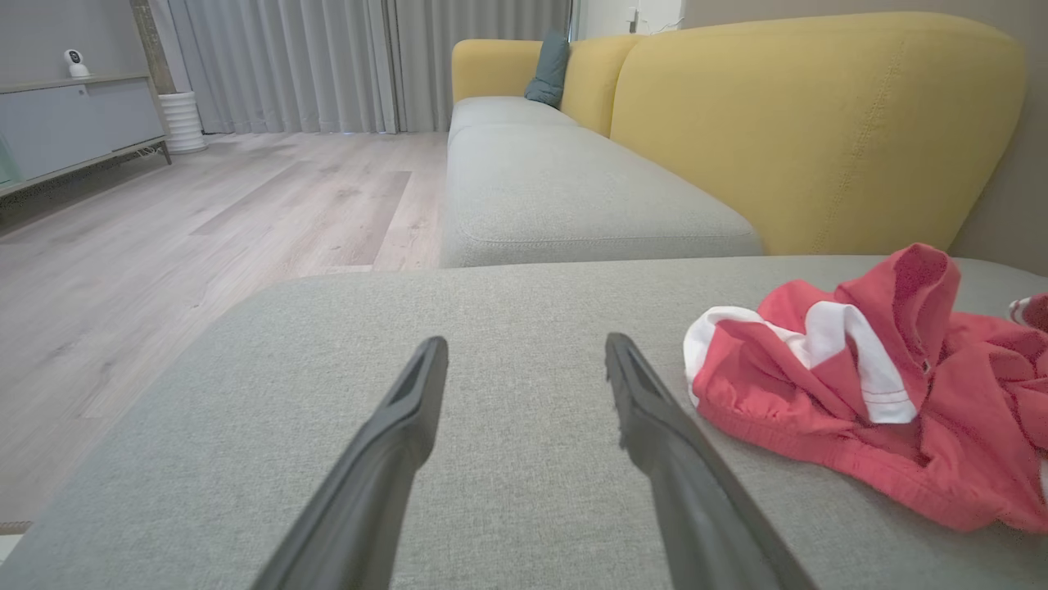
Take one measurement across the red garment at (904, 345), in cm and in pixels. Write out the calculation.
True size ≈ 13.5 cm
Opposite edges: (850, 474), (943, 253)
Apparent size = √((943 − 850)² + (474 − 253)²) = 240 px
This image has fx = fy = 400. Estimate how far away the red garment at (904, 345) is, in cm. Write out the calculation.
Depth = focal length × true size ÷ apparent size = 400 × 13.5 ÷ 240 = 22.5 cm
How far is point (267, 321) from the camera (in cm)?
36.9
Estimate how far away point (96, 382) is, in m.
0.801
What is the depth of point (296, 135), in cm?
316.8
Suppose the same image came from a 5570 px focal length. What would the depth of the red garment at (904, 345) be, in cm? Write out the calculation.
Depth = focal length × true size ÷ apparent size = 5570 × 13.5 ÷ 240 = 313.3 cm
